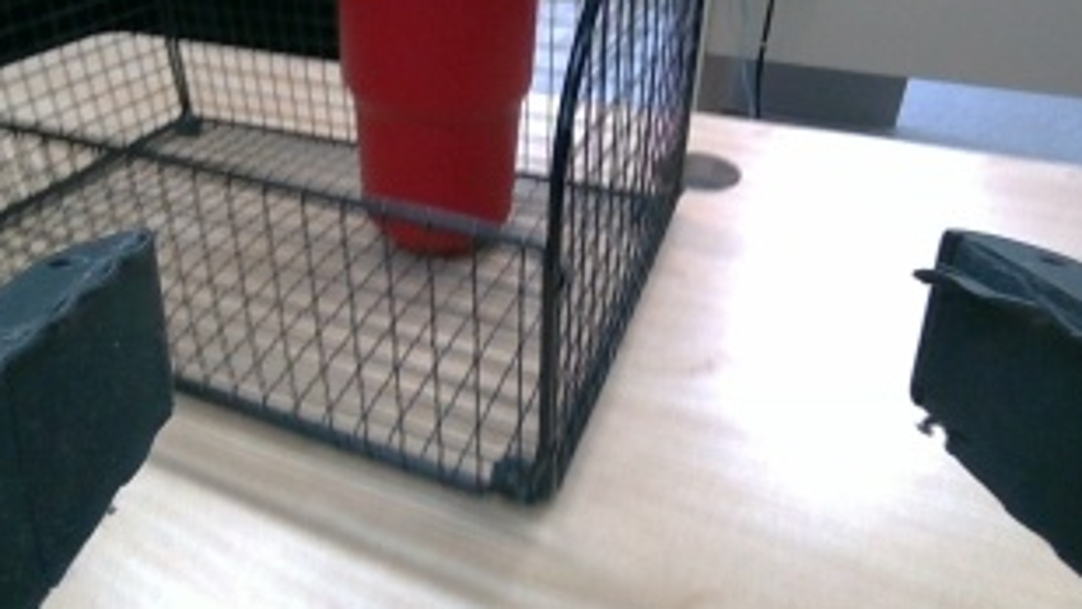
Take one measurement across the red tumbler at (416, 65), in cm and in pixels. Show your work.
Physical span ≈ 7.8 cm
Edge pixels: (342, 60), (531, 74)
Span in the image = √((531 - 342)² + (74 - 60)²) = 190 px
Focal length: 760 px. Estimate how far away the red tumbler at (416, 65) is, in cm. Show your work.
Distance from the camera = focal length × physical span / span in the image = 760 × 7.8 / 190 = 31.2 cm
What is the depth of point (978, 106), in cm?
216.2
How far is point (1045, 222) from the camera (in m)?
0.372
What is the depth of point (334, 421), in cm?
26.7
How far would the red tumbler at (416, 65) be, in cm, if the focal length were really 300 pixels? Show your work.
Distance from the camera = focal length × physical span / span in the image = 300 × 7.8 / 190 = 12.3 cm
